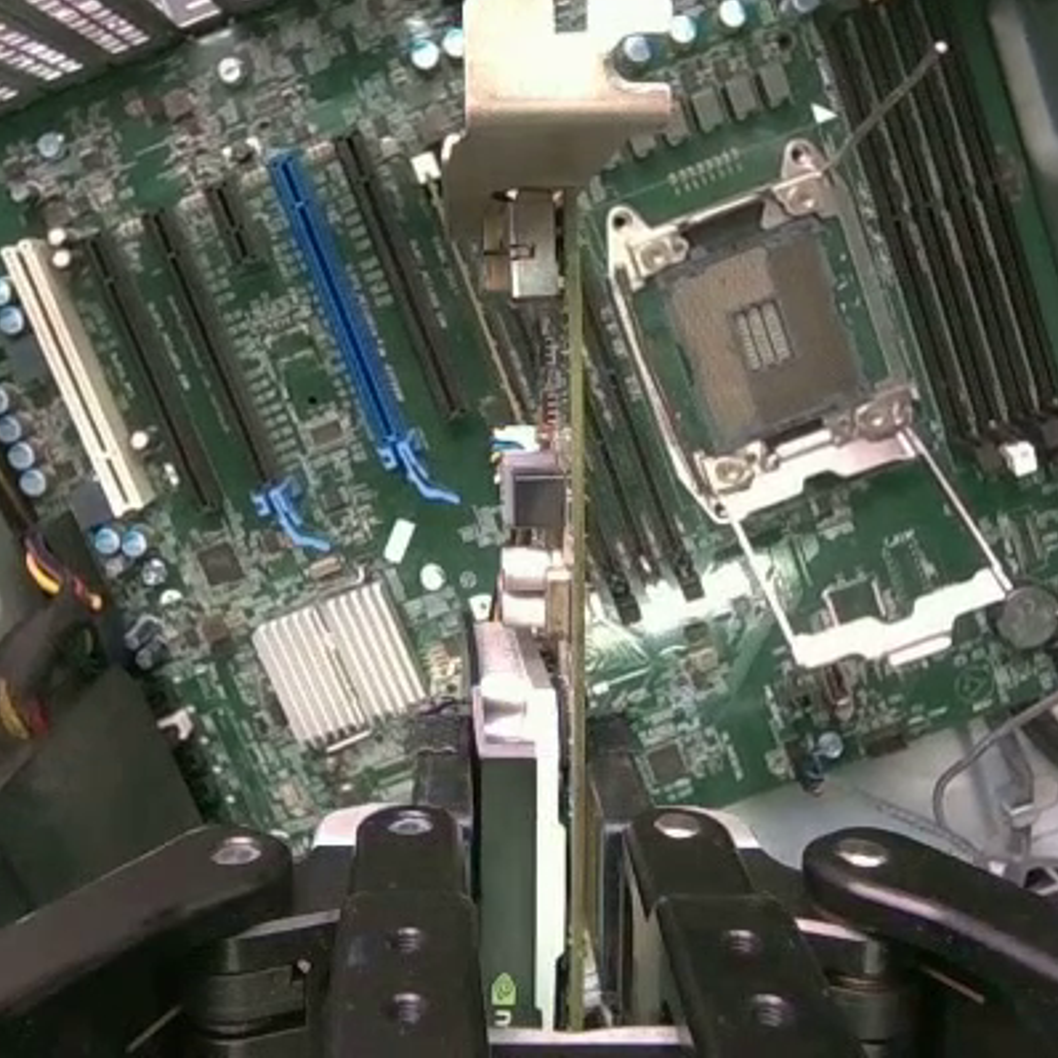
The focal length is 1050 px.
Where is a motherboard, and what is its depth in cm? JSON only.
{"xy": [245, 360], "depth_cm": 32.1}
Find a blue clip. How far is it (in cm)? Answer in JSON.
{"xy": [277, 501], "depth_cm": 31.6}
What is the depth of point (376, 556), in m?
0.330
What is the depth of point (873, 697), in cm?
33.7
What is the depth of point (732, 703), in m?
0.337
